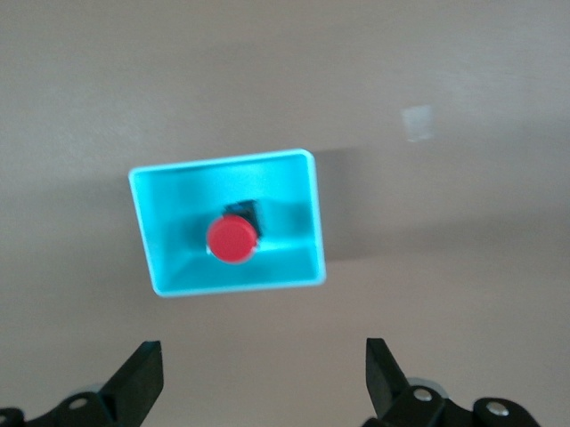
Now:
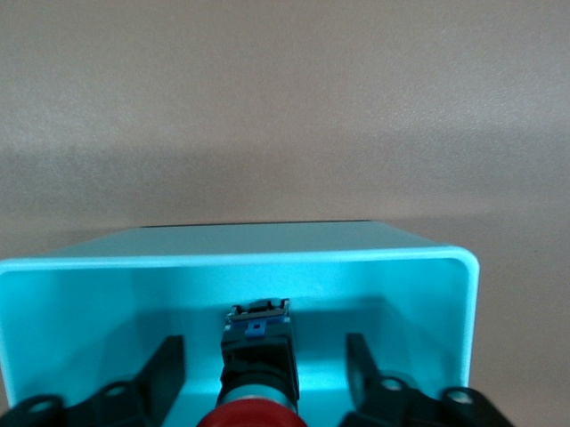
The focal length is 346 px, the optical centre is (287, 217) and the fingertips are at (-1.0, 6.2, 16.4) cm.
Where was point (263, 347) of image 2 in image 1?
[240, 212]
